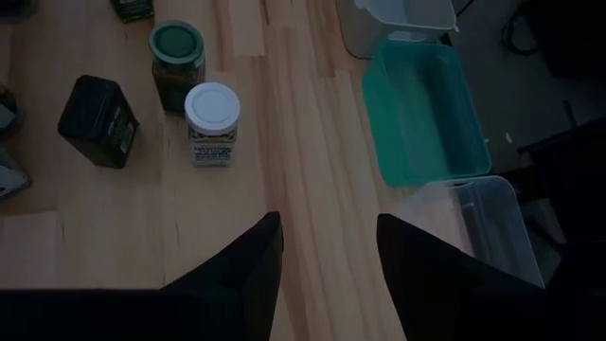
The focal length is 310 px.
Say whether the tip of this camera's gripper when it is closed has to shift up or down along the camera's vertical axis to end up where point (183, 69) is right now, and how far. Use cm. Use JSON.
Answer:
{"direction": "up", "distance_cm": 10.8}

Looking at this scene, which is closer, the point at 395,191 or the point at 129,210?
the point at 129,210

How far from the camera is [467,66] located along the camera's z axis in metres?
1.786

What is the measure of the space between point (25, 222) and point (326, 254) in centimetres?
29.9

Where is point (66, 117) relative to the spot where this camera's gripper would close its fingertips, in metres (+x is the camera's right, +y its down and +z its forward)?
(-0.201, -0.062, 0.135)

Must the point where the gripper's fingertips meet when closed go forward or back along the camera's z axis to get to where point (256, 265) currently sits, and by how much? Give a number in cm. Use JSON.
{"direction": "back", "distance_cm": 4.0}

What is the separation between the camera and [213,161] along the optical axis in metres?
0.330

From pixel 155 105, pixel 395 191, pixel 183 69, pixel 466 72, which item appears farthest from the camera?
pixel 466 72

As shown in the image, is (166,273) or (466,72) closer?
(166,273)

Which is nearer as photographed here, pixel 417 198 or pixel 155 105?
pixel 155 105

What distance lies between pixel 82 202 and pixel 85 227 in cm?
2.6

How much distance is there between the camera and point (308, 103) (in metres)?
0.411

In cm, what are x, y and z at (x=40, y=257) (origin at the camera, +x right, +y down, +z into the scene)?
(-24.2, 7.8, 28.0)

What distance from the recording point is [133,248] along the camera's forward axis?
30.3 cm

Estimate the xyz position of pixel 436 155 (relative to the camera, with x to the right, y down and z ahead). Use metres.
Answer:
(0.191, -0.024, 0.448)

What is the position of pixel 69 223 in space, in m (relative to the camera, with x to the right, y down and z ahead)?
(-0.226, 0.049, 0.294)

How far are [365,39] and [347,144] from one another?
146 millimetres

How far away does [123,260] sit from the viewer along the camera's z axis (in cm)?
29.8

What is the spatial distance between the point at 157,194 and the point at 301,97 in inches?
8.40

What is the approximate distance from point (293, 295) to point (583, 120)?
2486 mm

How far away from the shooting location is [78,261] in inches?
11.31

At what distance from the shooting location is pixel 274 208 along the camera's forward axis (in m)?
0.357

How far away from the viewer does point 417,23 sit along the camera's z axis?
483 millimetres

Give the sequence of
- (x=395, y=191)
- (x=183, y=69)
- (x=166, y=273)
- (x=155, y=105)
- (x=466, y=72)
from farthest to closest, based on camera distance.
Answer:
1. (x=466, y=72)
2. (x=395, y=191)
3. (x=155, y=105)
4. (x=166, y=273)
5. (x=183, y=69)

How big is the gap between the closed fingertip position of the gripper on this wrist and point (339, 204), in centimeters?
27.7

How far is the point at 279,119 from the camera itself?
0.392m

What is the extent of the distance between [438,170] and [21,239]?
1.592ft
